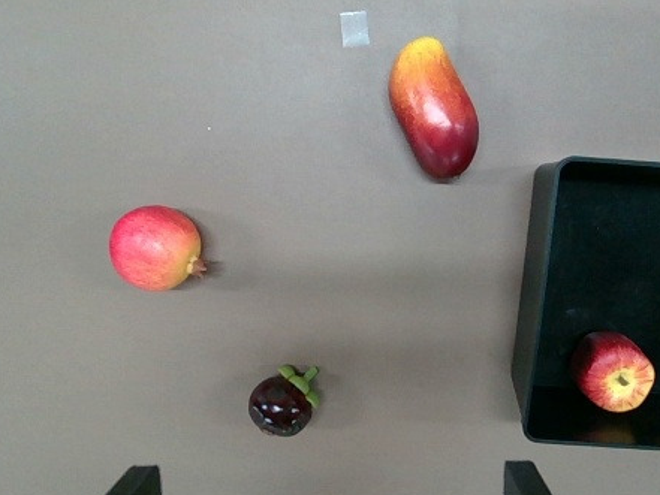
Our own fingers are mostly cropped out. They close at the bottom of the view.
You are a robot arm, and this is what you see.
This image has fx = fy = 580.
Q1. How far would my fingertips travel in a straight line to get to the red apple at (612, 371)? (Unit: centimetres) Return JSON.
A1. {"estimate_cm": 42.1}

